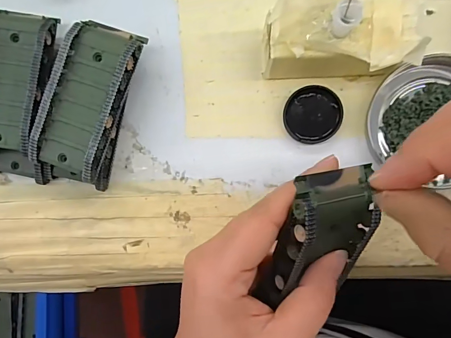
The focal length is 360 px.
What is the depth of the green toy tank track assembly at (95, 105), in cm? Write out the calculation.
Edges: (89, 21), (46, 183)
Actual span ≈ 10.9 cm
Span in the image = √((89 - 46)² + (183 - 21)²) = 168 px
Depth = focal length · actual span / span in the image = 360 · 10.9 / 168 = 23.4 cm
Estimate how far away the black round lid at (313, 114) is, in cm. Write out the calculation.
Edges: (282, 114), (343, 114)
Actual span ≈ 3.9 cm
Span in the image = 343 - 282 = 61 px
Depth = focal length · actual span / span in the image = 360 · 3.9 / 61 = 23.0 cm
